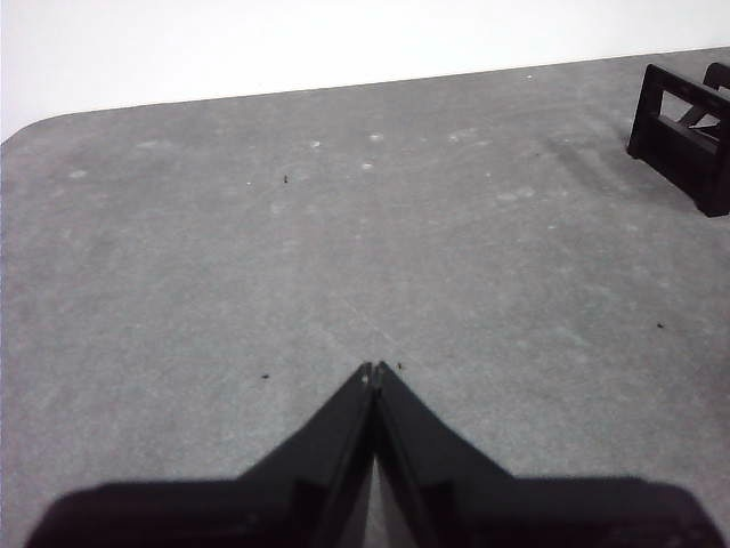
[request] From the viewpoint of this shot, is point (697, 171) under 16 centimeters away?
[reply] no
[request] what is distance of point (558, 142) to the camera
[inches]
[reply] around 19.8 inches
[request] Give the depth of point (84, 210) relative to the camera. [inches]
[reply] around 17.9 inches
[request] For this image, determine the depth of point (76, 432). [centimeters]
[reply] around 25.9 centimeters
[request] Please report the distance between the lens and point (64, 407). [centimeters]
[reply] around 27.2 centimeters
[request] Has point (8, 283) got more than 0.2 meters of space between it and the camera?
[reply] yes
